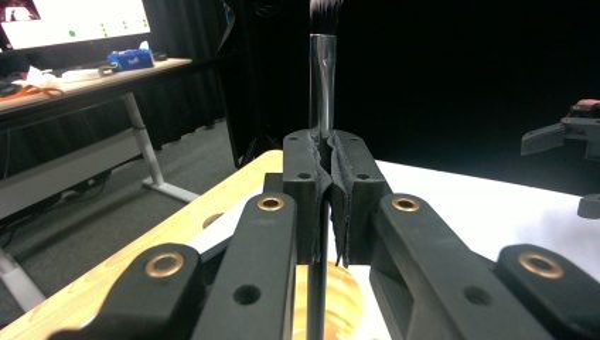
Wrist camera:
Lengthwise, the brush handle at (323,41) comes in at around 0.036 m.
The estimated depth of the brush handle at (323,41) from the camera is 0.100 m.
